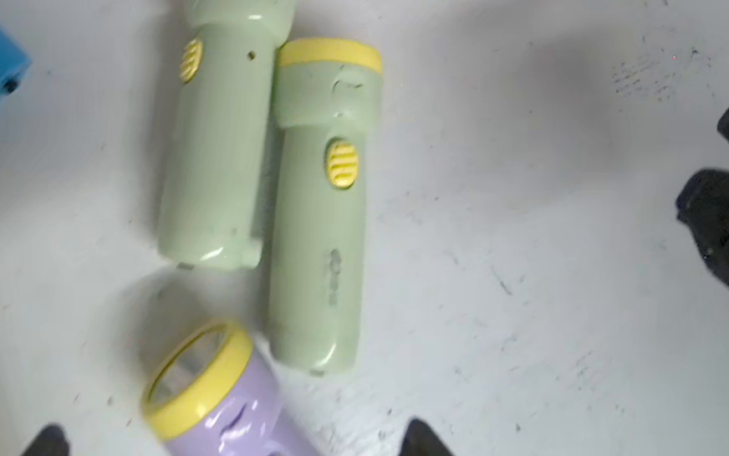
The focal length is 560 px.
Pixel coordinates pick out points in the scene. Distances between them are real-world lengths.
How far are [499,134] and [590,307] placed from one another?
93 millimetres

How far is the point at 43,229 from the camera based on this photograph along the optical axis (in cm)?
20.1

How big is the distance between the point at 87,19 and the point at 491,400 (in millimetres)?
245

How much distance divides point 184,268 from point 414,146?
12.5cm

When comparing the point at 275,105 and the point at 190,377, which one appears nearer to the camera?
the point at 190,377

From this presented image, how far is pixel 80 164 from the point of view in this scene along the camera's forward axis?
0.684 feet

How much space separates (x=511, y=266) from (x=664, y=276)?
0.098 meters

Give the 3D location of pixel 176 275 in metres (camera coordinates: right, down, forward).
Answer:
(-0.078, 0.019, 0.227)

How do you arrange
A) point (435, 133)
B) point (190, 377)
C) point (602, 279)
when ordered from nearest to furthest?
point (190, 377), point (435, 133), point (602, 279)

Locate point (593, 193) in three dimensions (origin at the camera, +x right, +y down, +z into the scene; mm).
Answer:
(116, -21, 337)

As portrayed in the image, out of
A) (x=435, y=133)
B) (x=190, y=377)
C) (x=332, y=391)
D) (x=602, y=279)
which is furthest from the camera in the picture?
(x=602, y=279)

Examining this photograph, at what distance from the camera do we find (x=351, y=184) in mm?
222

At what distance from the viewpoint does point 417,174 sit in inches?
11.24

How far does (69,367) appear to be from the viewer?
20.6cm

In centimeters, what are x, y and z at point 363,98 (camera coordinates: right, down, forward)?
(-0.1, -4.8, 22.2)

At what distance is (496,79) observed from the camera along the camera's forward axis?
1.024 feet

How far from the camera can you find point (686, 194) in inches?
7.89

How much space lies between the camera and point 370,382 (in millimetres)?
268

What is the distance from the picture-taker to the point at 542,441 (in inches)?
12.21

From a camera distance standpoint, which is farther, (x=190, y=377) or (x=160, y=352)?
(x=160, y=352)

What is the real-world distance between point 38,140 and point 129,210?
4.6 centimetres

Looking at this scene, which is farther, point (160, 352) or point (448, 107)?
point (448, 107)

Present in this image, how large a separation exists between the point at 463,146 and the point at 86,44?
18.8cm
